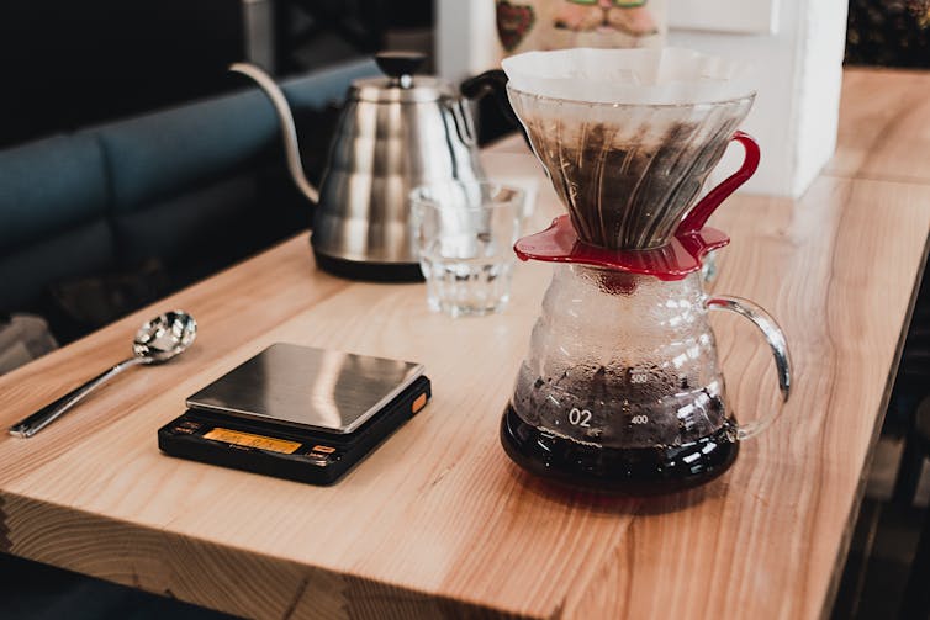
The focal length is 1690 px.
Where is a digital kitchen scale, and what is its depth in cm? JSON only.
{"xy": [296, 413], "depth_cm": 84.2}
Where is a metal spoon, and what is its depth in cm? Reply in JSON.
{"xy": [143, 350], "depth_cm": 96.2}
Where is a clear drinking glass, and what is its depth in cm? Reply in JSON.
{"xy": [466, 243], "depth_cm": 105.5}
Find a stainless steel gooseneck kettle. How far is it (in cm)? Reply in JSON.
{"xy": [379, 165], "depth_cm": 110.4}
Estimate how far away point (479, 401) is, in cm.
90.8
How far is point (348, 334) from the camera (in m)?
1.01
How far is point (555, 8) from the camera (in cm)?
131.1
